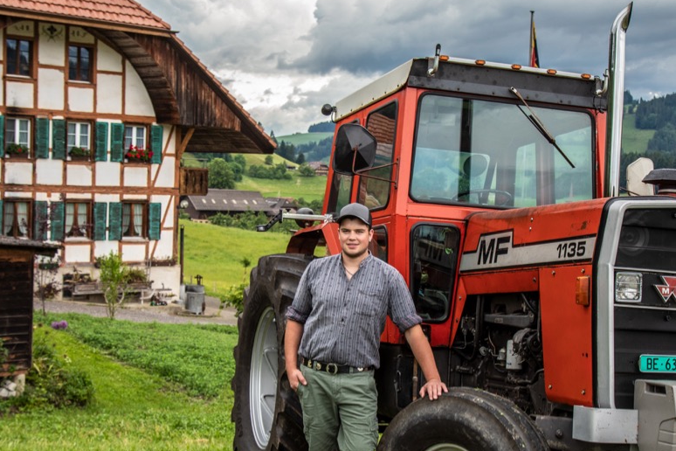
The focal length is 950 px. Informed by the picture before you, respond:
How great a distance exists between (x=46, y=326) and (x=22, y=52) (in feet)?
33.9

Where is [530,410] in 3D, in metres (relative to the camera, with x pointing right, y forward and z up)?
(1.00, 4.88, -0.96)

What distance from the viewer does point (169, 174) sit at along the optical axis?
30.2m

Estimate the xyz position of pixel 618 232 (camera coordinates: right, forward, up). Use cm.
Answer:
(129, 434, -3)

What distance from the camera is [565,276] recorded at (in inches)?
178

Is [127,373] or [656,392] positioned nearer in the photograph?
[656,392]

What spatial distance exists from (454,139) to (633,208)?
4.85ft

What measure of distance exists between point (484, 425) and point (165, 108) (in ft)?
86.0

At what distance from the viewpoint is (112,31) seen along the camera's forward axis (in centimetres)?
2752

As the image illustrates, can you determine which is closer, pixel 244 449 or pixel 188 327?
pixel 244 449

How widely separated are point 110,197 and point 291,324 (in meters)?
25.0

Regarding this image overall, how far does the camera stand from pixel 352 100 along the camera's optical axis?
671 centimetres

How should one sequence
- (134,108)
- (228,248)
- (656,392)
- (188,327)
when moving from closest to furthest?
(656,392) → (188,327) → (134,108) → (228,248)

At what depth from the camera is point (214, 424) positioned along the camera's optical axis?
11.6 meters

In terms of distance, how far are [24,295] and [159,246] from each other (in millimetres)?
16741

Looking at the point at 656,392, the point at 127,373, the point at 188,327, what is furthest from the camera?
the point at 188,327

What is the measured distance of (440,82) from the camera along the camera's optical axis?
5.62 m

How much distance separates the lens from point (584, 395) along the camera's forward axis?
4.37 meters

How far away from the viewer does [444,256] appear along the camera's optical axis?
552cm

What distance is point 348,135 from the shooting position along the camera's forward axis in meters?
5.27

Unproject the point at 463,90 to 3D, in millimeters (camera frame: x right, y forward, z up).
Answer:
(746, 5657, 802)

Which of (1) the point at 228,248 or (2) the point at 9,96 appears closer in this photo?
(2) the point at 9,96

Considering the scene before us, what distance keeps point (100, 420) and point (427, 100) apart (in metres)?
8.34
